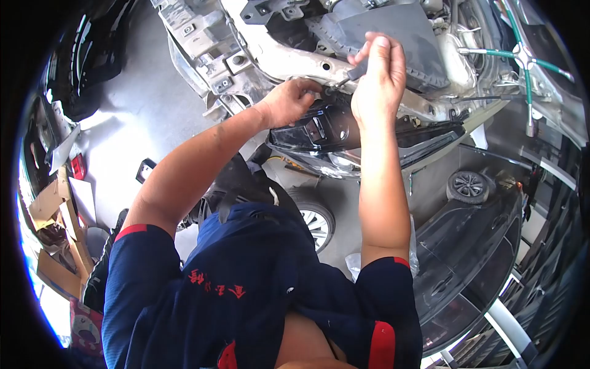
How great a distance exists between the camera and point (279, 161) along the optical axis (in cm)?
135.5

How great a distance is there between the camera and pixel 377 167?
0.270 meters

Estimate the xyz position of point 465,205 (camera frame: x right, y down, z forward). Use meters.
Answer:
(1.812, 0.180, 1.574)

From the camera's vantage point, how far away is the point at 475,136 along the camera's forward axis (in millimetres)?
1926

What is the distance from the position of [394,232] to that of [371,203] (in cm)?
7.0

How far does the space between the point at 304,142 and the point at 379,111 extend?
25.1 cm

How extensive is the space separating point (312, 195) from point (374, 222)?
1.251 metres

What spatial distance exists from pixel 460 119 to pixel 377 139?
1.454 ft

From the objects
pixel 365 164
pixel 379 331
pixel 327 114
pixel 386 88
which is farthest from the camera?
pixel 327 114

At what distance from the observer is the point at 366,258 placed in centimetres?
32.7

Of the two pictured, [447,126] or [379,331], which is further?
[447,126]

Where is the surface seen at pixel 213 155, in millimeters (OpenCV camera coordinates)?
(-139, -52, 253)

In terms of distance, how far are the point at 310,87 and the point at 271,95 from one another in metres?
0.090

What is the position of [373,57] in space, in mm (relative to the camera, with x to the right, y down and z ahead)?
(82, -163, 179)

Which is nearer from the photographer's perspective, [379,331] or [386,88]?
[379,331]

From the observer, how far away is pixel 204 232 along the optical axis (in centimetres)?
44.2

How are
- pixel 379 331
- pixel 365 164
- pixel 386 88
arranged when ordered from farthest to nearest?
pixel 365 164
pixel 386 88
pixel 379 331

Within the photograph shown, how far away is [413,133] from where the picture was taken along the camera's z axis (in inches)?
16.54

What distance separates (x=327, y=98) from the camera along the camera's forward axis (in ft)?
1.231

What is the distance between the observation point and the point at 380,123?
0.745 ft

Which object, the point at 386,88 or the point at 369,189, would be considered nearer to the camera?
the point at 386,88

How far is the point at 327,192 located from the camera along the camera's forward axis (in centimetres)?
163.7

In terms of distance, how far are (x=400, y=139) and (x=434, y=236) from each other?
166.9 cm
